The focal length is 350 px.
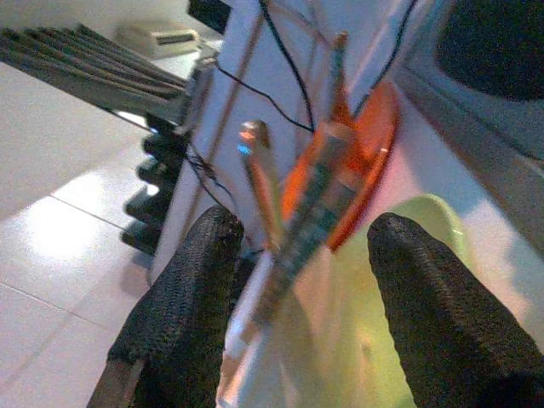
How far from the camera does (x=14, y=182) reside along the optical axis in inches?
35.90

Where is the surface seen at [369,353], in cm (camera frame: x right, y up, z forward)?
(5.0, -7.8, 17.5)

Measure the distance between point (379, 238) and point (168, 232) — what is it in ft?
2.164

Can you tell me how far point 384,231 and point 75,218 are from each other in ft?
3.186

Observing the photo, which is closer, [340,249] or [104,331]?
[340,249]

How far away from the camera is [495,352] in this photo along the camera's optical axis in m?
0.056

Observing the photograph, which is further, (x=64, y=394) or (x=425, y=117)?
(x=64, y=394)

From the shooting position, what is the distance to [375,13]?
45.9cm

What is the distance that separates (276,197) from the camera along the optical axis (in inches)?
4.17

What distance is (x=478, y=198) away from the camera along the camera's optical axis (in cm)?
15.3

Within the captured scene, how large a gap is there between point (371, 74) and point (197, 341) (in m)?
0.493

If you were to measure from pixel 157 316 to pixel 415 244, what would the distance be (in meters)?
0.058

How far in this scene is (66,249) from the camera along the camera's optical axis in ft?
2.686

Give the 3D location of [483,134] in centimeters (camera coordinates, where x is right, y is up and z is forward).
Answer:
(10.9, 3.6, 17.4)

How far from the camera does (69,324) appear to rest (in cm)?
69.1

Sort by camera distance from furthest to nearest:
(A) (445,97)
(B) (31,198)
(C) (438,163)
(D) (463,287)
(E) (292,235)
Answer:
(B) (31,198), (A) (445,97), (C) (438,163), (E) (292,235), (D) (463,287)

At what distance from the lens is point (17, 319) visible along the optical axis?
66.5cm
